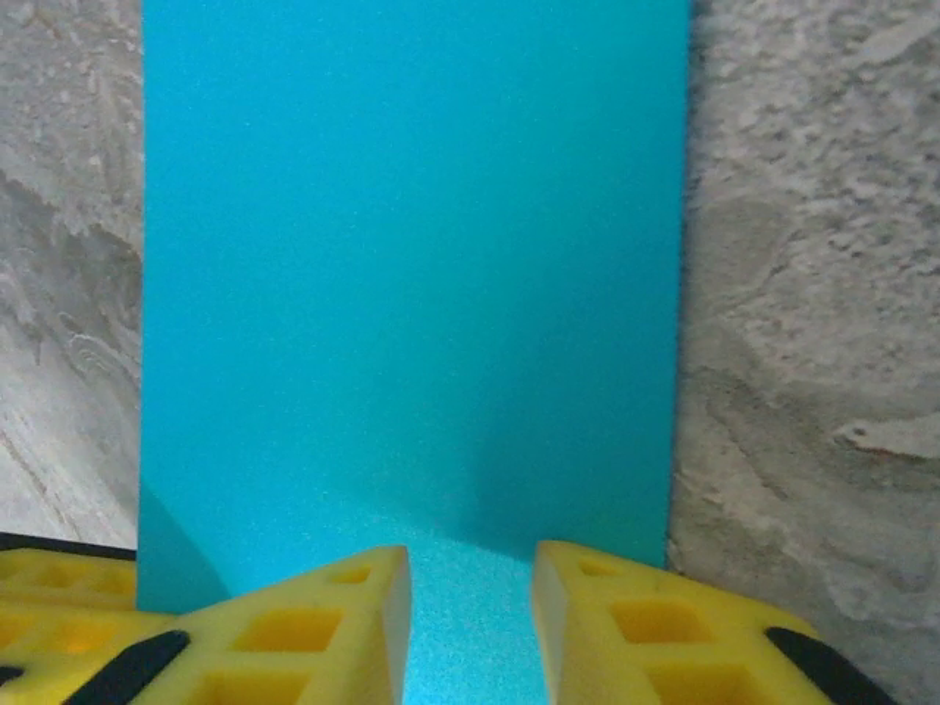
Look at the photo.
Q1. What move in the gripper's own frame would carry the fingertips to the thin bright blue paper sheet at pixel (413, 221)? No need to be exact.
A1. Left by 1cm, up by 5cm, forward by 2cm

